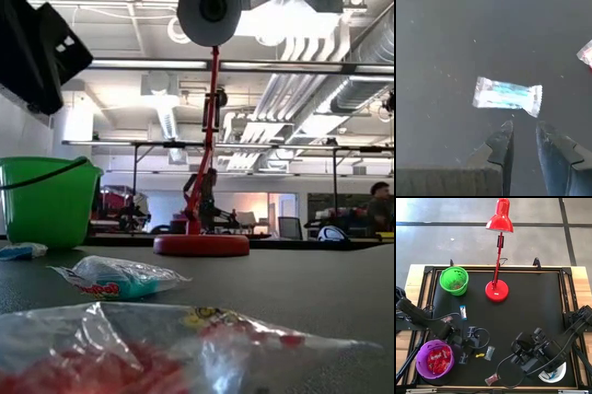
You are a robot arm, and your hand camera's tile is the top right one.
Could you work out how far sideways the hand has to go to line up with the blue-and-white candy at pixel 507,96 in m? Positive means right. -> -0.015
Ignoring left-right and up-down, how far ahead of the fingers along the approach axis is the blue-and-white candy at pixel 507,96 in m? -> 0.107
